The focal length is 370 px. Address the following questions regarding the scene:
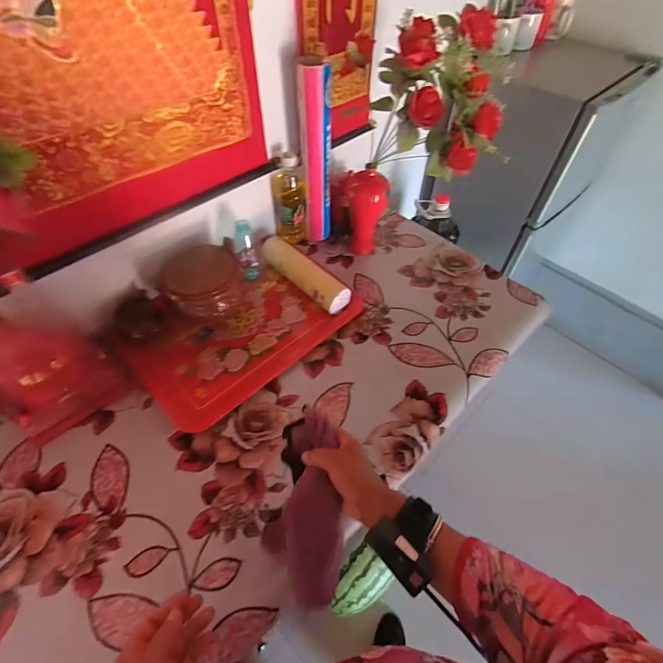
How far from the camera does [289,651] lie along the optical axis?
1004 millimetres

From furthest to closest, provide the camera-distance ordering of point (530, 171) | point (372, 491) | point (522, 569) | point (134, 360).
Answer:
point (530, 171), point (134, 360), point (372, 491), point (522, 569)

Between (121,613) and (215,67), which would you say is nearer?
(121,613)

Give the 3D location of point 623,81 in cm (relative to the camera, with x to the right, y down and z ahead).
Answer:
(75.0, -64.3, 94.7)

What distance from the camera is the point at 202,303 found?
0.691 m

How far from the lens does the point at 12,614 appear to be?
484mm

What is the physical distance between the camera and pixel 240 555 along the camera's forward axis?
52.2 cm

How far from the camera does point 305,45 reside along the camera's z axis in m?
0.686

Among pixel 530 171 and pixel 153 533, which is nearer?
pixel 153 533

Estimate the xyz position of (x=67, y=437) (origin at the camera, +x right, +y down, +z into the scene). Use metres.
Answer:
(-0.444, 0.178, 0.619)

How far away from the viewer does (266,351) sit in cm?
72.8

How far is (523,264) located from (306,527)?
1417 millimetres

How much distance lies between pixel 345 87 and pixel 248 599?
3.145 ft

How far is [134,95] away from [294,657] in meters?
1.327

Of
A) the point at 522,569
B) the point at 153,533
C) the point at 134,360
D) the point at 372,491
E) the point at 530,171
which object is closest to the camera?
the point at 522,569

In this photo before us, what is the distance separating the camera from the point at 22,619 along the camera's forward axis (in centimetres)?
48.1

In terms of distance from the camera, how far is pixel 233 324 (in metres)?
0.763

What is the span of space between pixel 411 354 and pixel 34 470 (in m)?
0.670

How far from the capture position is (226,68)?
0.597m

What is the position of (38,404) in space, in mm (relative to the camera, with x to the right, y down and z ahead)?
(-463, 115, 582)

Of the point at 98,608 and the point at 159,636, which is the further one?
the point at 98,608

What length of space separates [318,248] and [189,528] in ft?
2.084

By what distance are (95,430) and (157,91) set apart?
55.7 centimetres
